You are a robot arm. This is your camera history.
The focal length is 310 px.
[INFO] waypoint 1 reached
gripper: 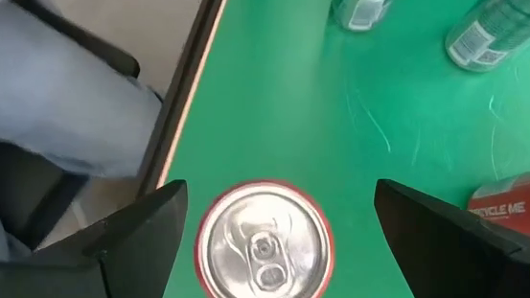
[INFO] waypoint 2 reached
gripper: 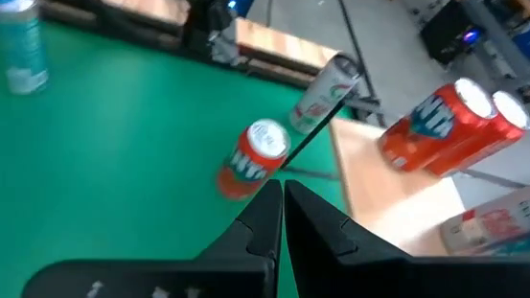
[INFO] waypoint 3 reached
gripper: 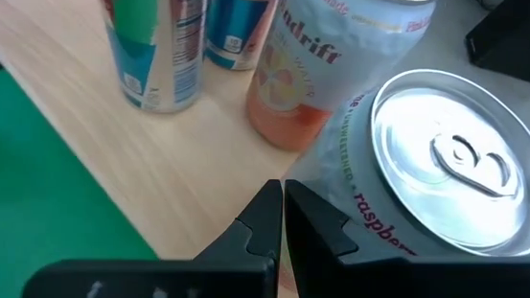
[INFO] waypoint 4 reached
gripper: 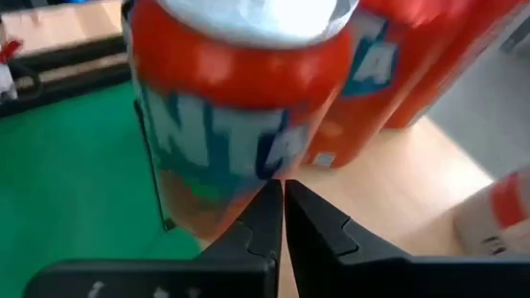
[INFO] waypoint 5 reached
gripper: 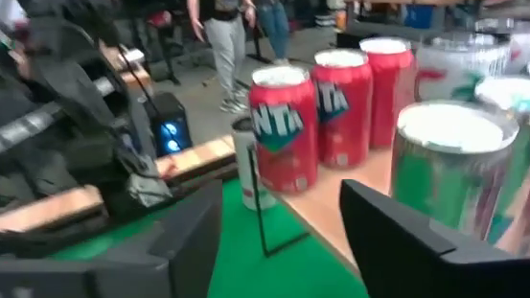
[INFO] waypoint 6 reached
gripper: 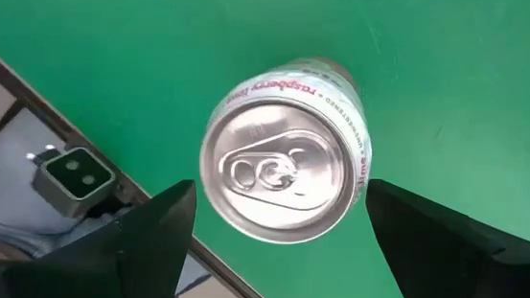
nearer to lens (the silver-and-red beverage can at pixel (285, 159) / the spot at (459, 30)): the silver-and-red beverage can at pixel (285, 159)
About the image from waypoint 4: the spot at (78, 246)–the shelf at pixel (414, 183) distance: 11 inches
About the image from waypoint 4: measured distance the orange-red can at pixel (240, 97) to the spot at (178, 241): 10 inches
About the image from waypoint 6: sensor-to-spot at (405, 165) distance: 9 inches
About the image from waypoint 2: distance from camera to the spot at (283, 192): 4 inches
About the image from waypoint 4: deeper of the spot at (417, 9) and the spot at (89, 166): the spot at (89, 166)
